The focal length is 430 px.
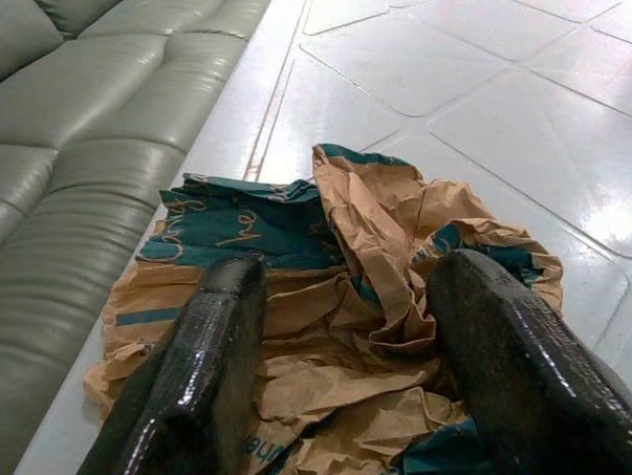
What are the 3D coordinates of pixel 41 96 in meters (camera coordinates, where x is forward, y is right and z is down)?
(0.866, -0.556, -0.285)

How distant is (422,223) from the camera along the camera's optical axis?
123mm

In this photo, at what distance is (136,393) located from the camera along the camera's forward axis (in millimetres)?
61

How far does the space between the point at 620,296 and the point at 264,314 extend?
0.113 meters

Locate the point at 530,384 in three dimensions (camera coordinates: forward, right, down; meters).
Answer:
(0.064, 0.033, 0.022)

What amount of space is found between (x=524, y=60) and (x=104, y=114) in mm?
800

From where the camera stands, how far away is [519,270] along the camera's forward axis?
0.103 meters

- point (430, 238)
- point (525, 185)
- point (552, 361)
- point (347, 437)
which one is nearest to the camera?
point (552, 361)

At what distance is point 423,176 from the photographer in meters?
0.179

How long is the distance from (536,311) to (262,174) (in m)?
0.127

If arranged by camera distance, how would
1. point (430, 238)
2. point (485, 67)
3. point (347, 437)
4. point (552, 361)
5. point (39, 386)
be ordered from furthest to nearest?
point (39, 386), point (485, 67), point (430, 238), point (347, 437), point (552, 361)

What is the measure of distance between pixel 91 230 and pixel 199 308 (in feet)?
1.984

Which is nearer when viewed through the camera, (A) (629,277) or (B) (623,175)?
(A) (629,277)

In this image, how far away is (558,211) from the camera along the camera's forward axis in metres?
0.162

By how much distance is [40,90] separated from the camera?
0.879 meters

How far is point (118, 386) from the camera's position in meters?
0.096

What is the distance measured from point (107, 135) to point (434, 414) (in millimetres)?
840

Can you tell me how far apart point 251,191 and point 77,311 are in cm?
46.8

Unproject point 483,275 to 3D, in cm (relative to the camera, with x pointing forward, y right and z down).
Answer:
(8.0, 3.2, 0.7)

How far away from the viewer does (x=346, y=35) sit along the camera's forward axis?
0.969ft

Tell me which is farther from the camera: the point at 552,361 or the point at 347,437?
the point at 347,437

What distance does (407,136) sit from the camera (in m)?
0.202

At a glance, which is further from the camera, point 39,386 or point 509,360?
point 39,386
